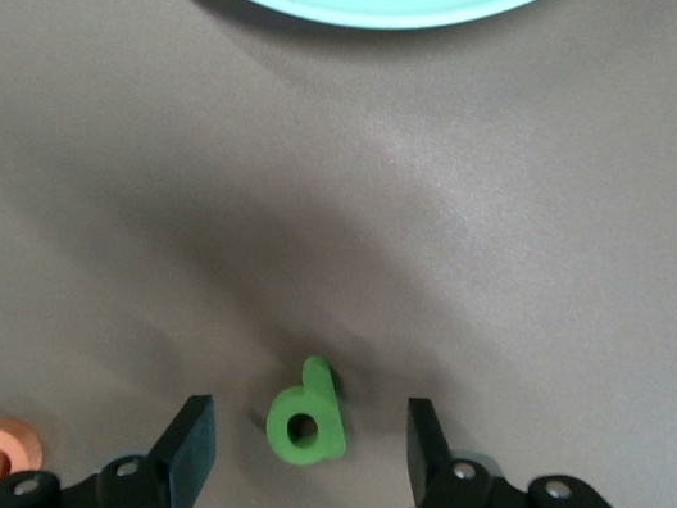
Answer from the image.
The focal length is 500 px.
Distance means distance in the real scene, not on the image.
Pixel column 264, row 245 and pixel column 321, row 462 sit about 77 mm from each other.
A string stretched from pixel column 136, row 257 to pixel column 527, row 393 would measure 138 mm.
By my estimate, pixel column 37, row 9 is 156 mm from the camera.
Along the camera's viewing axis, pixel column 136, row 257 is 165 mm out.
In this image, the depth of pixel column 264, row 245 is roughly 163 mm.
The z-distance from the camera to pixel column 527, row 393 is 167 mm.
